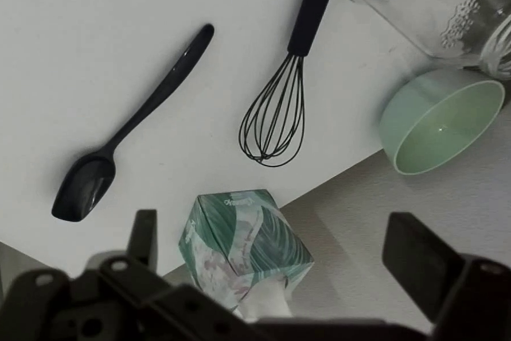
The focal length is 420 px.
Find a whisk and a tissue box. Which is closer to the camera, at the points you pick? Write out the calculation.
Whisk: at (300, 45), depth ≈ 40.8 cm
Tissue box: at (250, 240), depth ≈ 52.3 cm
Compare the depths: 40.8 < 52.3
Closer: whisk
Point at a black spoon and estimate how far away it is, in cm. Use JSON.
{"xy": [141, 113], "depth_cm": 41.2}
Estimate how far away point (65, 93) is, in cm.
37.8
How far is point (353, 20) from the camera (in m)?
0.435
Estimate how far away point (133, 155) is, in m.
0.464
